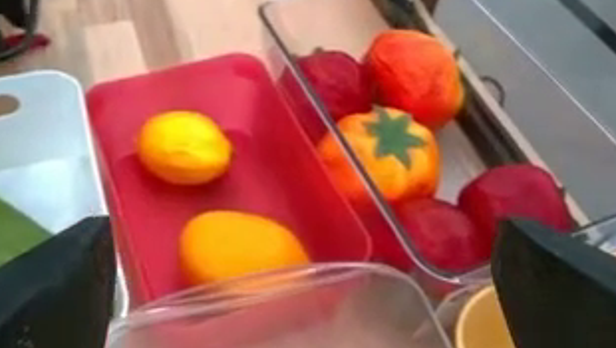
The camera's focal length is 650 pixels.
Tell me: point (396, 166) or point (438, 193), which is nearer the camera? Tell me briefly. Should be point (396, 166).
depth from camera for point (259, 295)
Give it in inches. Tell me briefly. Close to 12.7 inches.
How far is point (70, 233) from me, looking through this camera (inches)? Tell me briefly. The camera is 3.8 inches from point (70, 233).
Does point (60, 319) appear deeper in the image than point (187, 158)? True or false? false
